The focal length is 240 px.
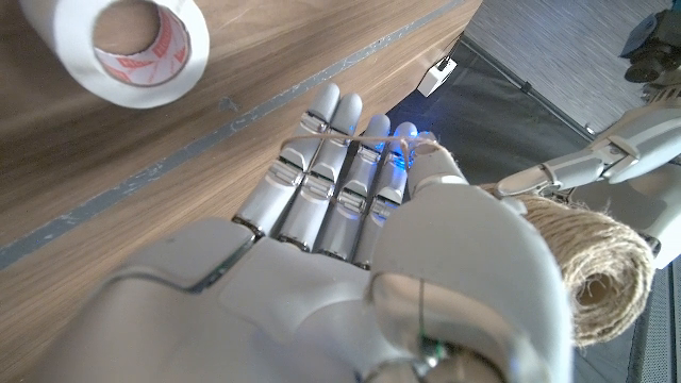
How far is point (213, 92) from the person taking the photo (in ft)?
0.666

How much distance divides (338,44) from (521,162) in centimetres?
75.2

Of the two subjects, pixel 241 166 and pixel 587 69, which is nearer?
pixel 241 166

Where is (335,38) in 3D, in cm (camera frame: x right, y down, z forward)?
(-1.1, -17.9, 28.5)

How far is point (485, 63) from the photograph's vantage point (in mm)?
901

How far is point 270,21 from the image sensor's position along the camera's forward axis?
0.657 feet

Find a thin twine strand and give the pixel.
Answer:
(362,138)

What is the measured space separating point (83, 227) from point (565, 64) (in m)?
2.338

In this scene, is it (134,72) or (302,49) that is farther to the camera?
(302,49)

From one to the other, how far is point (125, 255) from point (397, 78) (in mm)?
593

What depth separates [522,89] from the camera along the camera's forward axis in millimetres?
887

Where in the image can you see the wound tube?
(585, 265)

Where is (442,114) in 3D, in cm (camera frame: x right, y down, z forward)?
(33.0, -26.8, 80.3)

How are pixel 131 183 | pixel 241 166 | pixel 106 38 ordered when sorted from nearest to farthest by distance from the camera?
pixel 106 38
pixel 131 183
pixel 241 166

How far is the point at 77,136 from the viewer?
0.149 meters

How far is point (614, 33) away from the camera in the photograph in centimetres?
137.3

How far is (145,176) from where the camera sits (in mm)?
208

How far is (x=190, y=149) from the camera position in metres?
0.227

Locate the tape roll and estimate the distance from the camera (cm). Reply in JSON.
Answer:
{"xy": [134, 43], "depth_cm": 13.9}

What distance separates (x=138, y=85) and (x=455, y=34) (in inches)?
34.34
